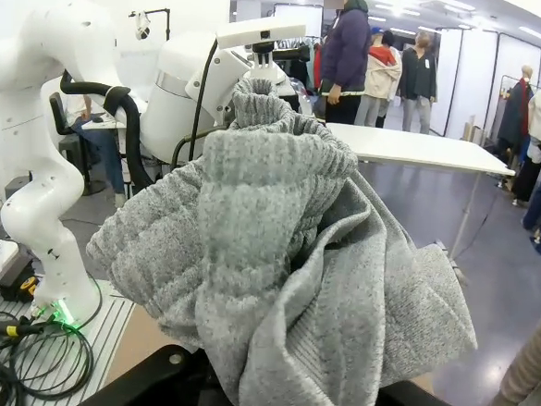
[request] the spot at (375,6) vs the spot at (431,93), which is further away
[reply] spot at (375,6)
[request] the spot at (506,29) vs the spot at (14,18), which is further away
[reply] spot at (506,29)
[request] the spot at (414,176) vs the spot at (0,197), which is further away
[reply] spot at (414,176)
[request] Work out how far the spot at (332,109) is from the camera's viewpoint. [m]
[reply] 2.42
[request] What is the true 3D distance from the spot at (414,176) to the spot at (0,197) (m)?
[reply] 4.40
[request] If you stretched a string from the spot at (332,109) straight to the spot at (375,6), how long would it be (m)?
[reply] 4.57
